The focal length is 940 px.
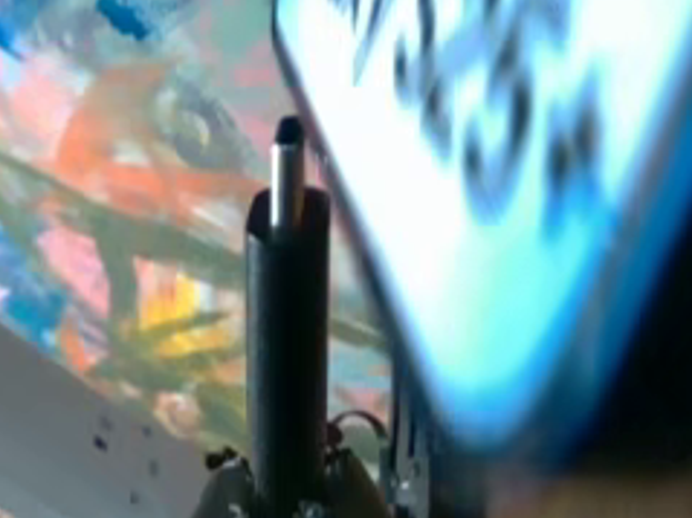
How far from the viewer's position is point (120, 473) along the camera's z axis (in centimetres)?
39.9

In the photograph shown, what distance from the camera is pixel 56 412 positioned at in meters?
0.384

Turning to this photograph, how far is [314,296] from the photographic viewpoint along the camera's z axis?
84 mm

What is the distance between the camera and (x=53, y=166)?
1127 mm

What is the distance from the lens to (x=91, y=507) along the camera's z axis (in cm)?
39.0

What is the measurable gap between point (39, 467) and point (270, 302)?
32.7cm

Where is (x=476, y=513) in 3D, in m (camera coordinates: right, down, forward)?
(0.069, 0.138, 0.533)

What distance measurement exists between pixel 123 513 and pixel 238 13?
0.629 metres

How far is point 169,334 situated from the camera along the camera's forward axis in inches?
54.07

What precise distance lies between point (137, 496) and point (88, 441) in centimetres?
3.3

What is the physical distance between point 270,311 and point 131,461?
1.123 ft

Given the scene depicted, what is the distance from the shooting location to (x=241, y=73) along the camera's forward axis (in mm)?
978

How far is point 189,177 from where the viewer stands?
1112 millimetres

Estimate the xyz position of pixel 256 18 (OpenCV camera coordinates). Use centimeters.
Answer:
(-9.1, -24.1, 92.3)

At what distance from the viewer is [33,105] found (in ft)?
3.426

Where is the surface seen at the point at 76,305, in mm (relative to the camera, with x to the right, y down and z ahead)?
(-395, 67, 1354)
